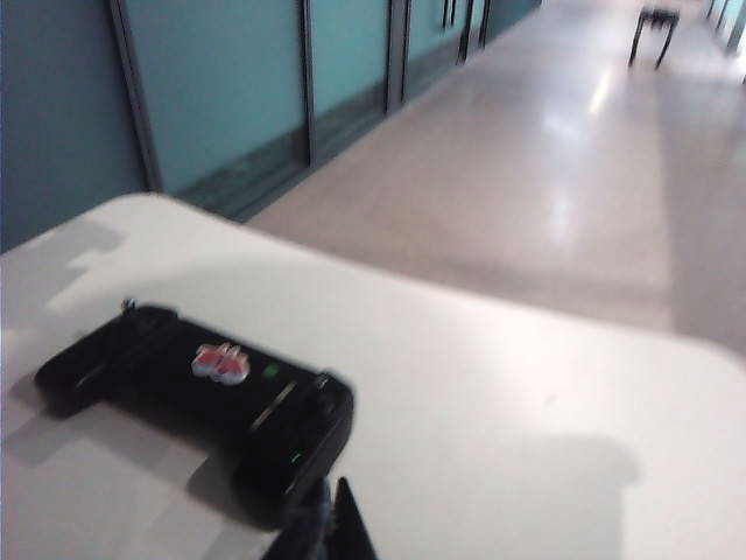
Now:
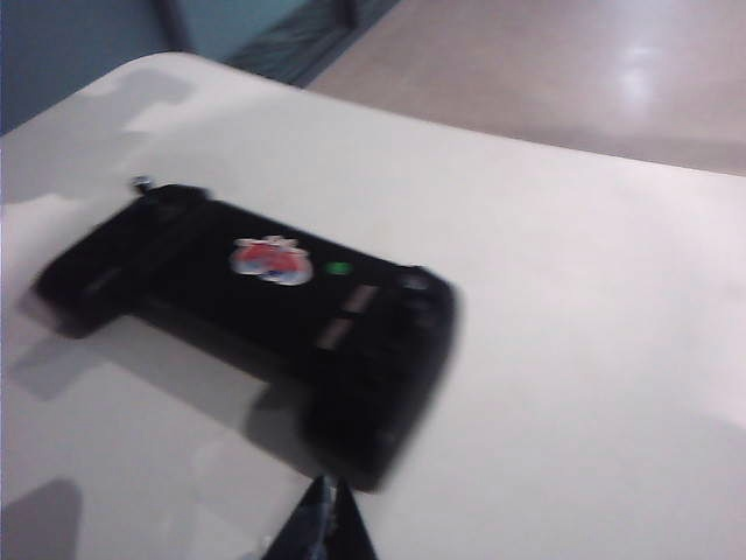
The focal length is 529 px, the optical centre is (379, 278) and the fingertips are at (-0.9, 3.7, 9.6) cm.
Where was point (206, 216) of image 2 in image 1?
[173, 330]
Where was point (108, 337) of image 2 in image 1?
[86, 418]
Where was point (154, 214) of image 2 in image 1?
[133, 326]
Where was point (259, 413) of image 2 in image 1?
[200, 475]
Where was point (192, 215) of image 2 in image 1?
[163, 328]
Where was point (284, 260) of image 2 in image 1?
[231, 363]
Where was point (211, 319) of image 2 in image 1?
[172, 404]
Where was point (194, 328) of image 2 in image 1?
[157, 411]
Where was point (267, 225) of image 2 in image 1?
[218, 338]
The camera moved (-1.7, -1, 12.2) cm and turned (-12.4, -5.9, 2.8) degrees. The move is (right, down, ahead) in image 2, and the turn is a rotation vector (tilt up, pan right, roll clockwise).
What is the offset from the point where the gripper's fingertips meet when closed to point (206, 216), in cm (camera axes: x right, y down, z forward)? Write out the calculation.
Same point in image 1: (173, 330)
Lens distortion: small
Corrected for the turn = (173, 330) rotated by (12.4, 5.9, -2.8) degrees = (234, 224)
Parallax in x = 234 - 206 = 28 px
Pixels from centre = 234 - 379 = -145 px
Depth = (focal length * move right - pixels from centre * move ahead) / parallax = (529 * (-1.7) - (-145) * 12.2) / 28 = (-899.3 - (-1769)) / 28 = 869.7 / 28 = 31.1 cm
Right of the camera = (x - centre x) * depth / focal length = (206 - 379) * 31.1 / 529 = -10.2 cm
Down from the camera = (y - centre y) * depth / focal length = (216 - 278) * 31.1 / 529 = -3.6 cm
From the fingertips = (right, down, depth) - fingertips = (-10.2, -3.6, 31.1) - (-0.9, 3.7, 9.6) = (-9.3, -7.3, 21.5) cm
Between the fingers? no
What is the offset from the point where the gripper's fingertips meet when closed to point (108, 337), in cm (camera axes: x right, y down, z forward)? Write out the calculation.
Same point in image 1: (86, 418)
Lens distortion: small
Corrected for the turn = (86, 418) rotated by (12.4, 5.9, -2.8) degrees = (166, 308)
Parallax in x = 166 - 108 = 58 px
Pixels from centre = 166 - 379 = -213 px
Depth = (focal length * move right - pixels from centre * move ahead) / parallax = (529 * (-1.7) - (-213) * 12.2) / 58 = (-899.3 - (-2598.6)) / 58 = 1699.3 / 58 = 29.3 cm
Right of the camera = (x - centre x) * depth / focal length = (108 - 379) * 29.3 / 529 = -15.0 cm
Down from the camera = (y - centre y) * depth / focal length = (337 - 278) * 29.3 / 529 = 3.3 cm
From the fingertips = (right, down, depth) - fingertips = (-15.0, 3.3, 29.3) - (-0.9, 3.7, 9.6) = (-14.1, -0.4, 19.7) cm
Between the fingers? no
